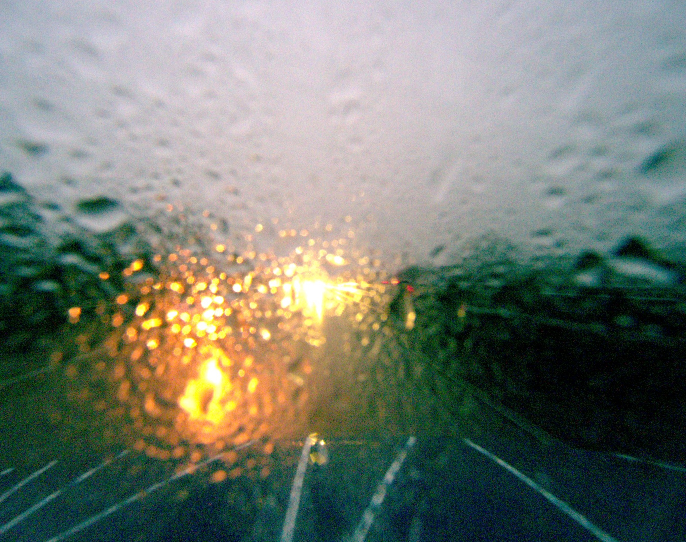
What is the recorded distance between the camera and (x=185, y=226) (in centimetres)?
3802

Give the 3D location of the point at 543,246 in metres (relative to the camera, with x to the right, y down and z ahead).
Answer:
(1.64, -0.19, 2.78)

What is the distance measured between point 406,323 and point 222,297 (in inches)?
238

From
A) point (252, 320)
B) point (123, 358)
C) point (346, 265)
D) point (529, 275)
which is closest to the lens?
point (346, 265)

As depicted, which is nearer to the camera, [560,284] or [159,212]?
[560,284]

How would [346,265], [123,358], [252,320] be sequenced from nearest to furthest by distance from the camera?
[346,265] < [123,358] < [252,320]

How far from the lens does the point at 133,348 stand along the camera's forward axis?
7537 mm

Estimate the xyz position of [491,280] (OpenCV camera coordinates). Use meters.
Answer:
(16.57, 1.18, 37.10)

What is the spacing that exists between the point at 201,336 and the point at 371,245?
670cm

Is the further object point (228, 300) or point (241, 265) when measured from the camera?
point (241, 265)

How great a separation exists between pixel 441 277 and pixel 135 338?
162 ft

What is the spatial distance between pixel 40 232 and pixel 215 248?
76.9 ft

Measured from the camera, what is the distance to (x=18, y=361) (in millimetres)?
6229

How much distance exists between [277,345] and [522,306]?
5.26m

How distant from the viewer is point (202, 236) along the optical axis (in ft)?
121

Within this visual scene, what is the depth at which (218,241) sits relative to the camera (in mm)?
40717

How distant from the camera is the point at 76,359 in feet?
21.0

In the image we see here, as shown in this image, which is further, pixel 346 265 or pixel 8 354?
pixel 8 354

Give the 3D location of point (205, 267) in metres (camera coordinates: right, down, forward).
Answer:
(-17.43, -0.37, 36.55)

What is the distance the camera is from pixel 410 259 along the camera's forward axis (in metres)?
72.3

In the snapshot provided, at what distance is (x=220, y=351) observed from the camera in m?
7.13

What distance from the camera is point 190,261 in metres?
38.2

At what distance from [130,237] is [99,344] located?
19966mm
